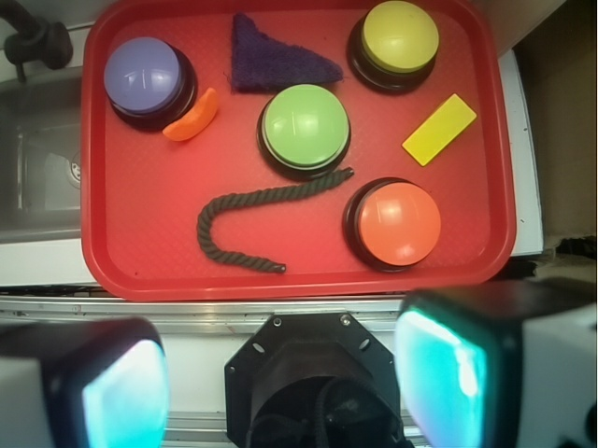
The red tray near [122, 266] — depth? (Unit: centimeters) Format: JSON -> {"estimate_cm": 29.3}
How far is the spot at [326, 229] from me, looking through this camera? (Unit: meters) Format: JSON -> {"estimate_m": 0.299}
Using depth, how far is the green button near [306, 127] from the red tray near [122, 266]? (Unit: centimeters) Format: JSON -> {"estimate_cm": 21.7}
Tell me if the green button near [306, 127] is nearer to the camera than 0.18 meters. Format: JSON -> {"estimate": false}
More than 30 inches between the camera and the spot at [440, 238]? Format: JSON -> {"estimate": false}
